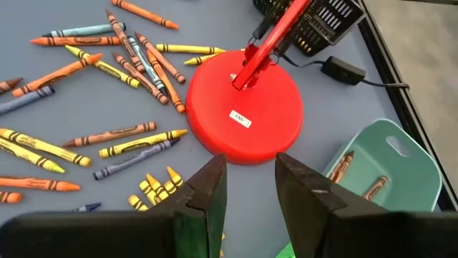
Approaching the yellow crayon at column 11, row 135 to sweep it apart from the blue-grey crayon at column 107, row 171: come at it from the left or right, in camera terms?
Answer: right
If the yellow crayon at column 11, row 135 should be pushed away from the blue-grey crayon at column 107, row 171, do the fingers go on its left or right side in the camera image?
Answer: right
